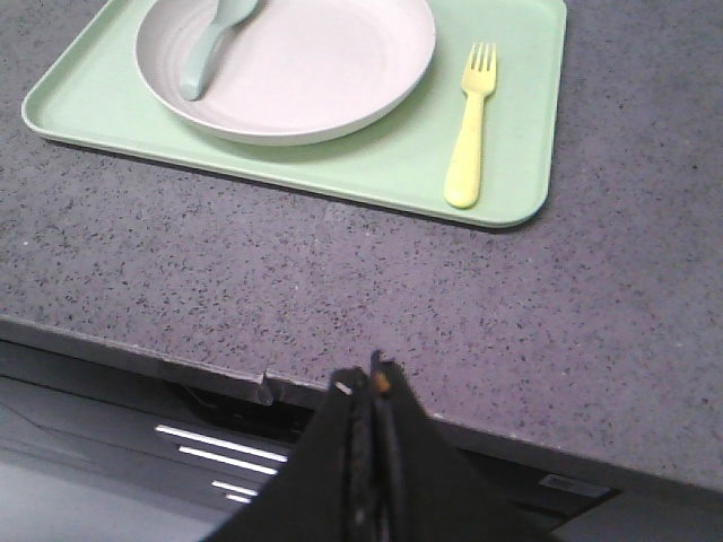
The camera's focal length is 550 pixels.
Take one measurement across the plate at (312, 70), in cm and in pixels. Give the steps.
Physical span ≈ 20.1 cm
Edge pixels: (140, 72), (424, 72)
Apparent span = 424 − 140 = 284 px
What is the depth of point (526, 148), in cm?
39.1
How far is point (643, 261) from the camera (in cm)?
34.2
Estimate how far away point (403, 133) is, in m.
0.40
